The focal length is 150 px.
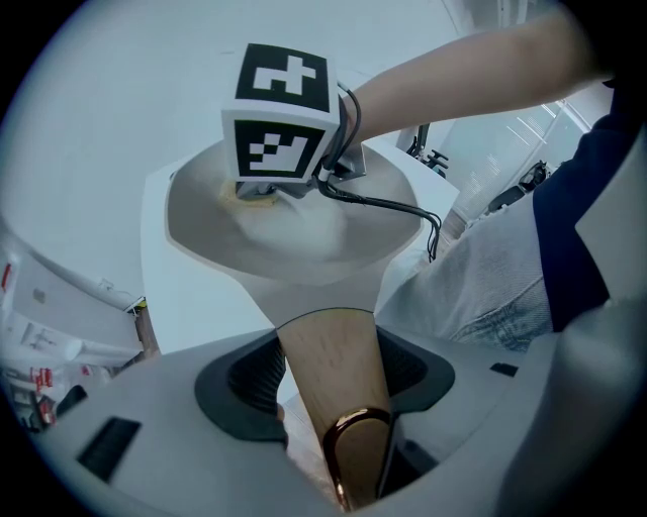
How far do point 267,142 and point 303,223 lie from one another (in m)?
0.151

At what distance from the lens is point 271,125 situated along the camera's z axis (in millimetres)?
66

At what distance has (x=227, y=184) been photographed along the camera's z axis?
0.668ft

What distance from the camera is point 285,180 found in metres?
0.116

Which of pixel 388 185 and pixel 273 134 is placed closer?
pixel 273 134

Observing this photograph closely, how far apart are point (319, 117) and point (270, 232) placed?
0.539 feet

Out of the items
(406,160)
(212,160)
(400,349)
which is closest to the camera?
(400,349)

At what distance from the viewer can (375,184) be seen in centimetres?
23.4

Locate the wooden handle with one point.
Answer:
(321,343)

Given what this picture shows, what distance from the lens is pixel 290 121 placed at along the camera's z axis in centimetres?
6.6

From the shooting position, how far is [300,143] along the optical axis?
8.4 centimetres

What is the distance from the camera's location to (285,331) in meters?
0.073

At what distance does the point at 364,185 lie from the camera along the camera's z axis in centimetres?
24.1

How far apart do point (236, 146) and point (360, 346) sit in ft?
0.434

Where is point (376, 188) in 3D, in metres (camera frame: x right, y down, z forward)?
(0.085, -0.114, 0.232)

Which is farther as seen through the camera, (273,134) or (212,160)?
(212,160)

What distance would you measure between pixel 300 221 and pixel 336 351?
19.7 cm

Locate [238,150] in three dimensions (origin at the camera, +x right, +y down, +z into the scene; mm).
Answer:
(-55, -67, 77)
